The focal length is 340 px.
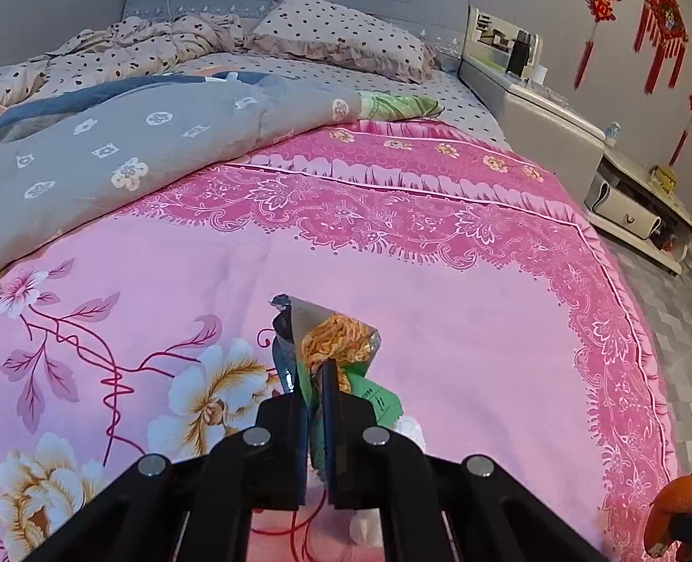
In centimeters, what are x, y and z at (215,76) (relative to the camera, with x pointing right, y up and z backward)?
(-29.0, 47.4, -62.9)

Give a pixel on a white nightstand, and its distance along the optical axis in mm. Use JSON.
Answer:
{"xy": [534, 114], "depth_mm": 867}

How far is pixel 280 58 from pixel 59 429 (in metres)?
1.355

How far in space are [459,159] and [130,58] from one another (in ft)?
3.652

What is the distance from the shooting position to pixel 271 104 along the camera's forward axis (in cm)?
45.5

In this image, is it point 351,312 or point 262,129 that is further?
point 262,129

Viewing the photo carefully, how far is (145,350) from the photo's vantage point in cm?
20.5

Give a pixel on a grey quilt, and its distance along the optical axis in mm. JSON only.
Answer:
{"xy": [95, 159], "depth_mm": 317}

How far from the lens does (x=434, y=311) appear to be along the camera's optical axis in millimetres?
278

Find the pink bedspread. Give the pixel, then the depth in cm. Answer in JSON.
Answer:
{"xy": [452, 312], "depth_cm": 28.0}

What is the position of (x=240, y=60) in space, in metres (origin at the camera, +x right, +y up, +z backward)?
(-0.365, 0.811, -0.997)

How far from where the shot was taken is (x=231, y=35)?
1095 millimetres

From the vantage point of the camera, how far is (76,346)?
18.7 cm

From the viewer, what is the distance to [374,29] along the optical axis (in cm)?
112.4

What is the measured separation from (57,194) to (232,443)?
1.209 feet

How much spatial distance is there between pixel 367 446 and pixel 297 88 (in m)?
0.604

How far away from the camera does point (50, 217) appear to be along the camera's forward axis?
243mm

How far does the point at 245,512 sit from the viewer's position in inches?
2.19

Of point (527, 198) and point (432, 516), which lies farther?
point (527, 198)

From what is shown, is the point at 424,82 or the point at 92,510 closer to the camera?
the point at 92,510

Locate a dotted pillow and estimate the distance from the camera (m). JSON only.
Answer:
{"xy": [342, 32], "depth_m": 1.117}
